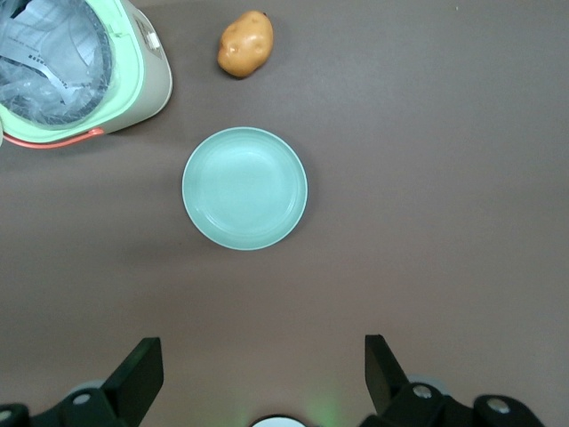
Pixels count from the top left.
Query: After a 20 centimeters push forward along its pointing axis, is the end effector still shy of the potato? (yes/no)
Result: yes
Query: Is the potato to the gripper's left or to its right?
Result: In the photo, the potato is found to the left of the gripper.
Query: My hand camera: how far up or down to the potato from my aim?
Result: Aligning the fingers with the potato, as seen in the wrist camera, takes a vertical move of 24.2 centimeters up.
